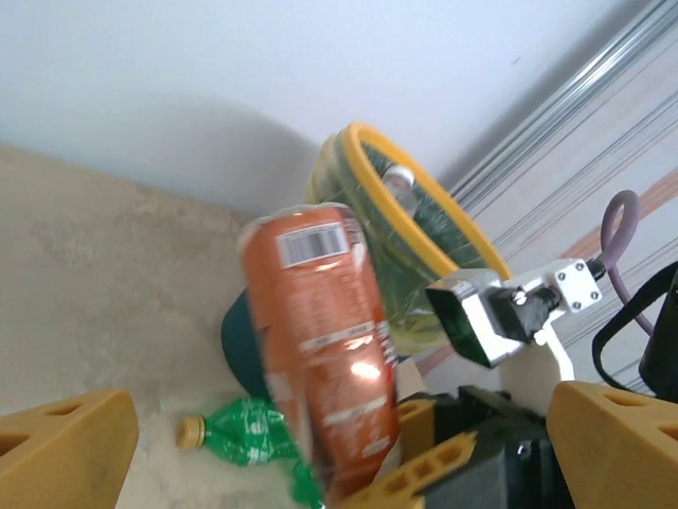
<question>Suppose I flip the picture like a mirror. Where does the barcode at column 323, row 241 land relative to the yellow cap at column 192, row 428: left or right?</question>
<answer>Left.</answer>
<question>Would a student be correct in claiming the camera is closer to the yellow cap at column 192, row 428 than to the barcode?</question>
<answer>No.</answer>
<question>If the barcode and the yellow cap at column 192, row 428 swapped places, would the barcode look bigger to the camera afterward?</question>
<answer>No.</answer>
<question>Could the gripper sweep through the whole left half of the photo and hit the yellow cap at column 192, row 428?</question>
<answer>Yes.</answer>
